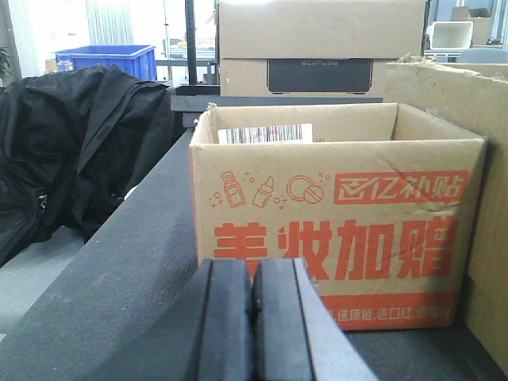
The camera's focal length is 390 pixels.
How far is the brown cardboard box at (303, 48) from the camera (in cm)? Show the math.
True size ~ 44.8 cm
Endpoints: (220, 48), (420, 48)
Apparent size = 420 - 220 = 200 px
Depth = focal length * true size / apparent size = 390 * 44.8 / 200 = 87.4 cm
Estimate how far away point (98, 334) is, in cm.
31.5
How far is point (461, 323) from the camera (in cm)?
31.9
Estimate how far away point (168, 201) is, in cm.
55.7
